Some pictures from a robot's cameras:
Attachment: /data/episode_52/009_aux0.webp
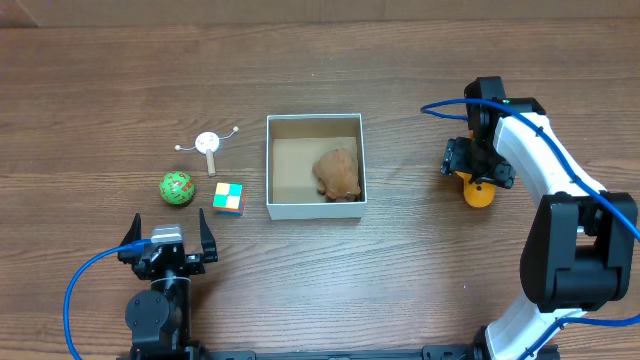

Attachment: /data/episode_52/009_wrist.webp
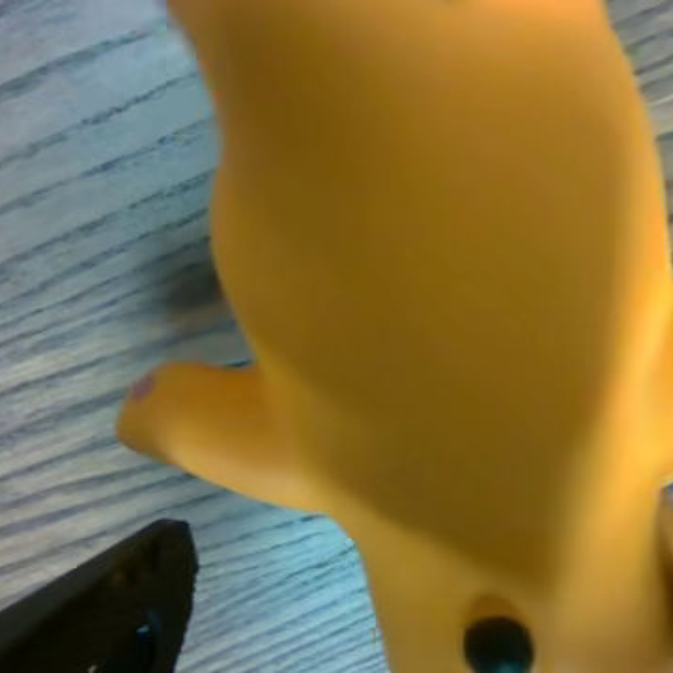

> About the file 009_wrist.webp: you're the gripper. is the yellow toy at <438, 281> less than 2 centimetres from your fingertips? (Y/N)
N.
